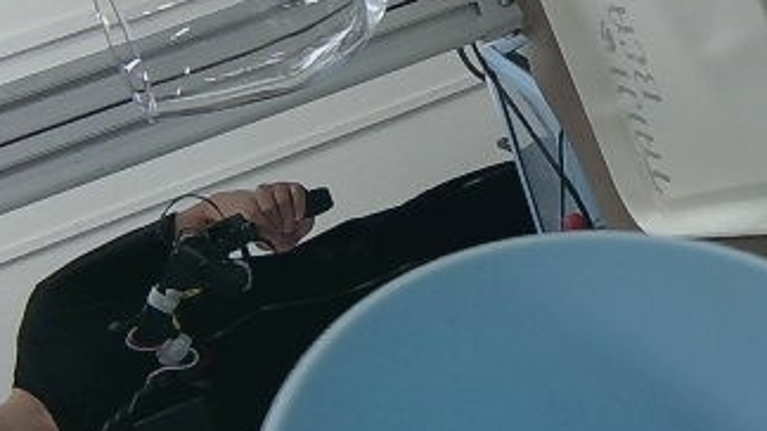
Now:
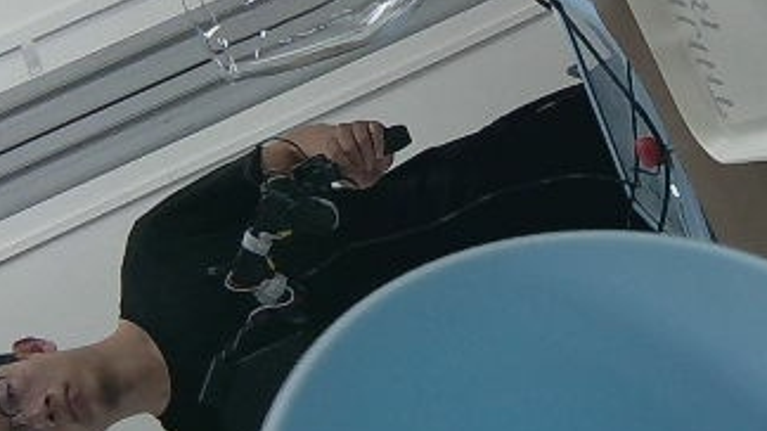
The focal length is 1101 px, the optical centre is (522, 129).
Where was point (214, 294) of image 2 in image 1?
[114, 353]
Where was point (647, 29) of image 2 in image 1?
[587, 98]
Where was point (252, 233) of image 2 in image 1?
[158, 289]
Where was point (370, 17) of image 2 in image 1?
[304, 62]
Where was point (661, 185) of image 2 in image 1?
hidden
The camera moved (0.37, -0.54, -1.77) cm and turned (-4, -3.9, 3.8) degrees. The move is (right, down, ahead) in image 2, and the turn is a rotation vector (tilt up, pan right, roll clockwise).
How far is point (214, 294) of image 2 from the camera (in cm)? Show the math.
In image 1: (114, 353)
Lens distortion: small
Corrected for the turn = (114, 353) rotated by (4, 3.9, -3.8) degrees = (214, 293)
Disparity in y = 293 - 294 = -1 px, too small to triangulate
Depth ≈ 129.0 cm
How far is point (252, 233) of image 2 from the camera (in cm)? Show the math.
In image 1: (158, 289)
Lens distortion: small
Corrected for the turn = (158, 289) rotated by (4, 3.9, -3.8) degrees = (251, 229)
Disparity in y = 229 - 233 = -4 px, too small to triangulate
Depth ≈ 124.0 cm
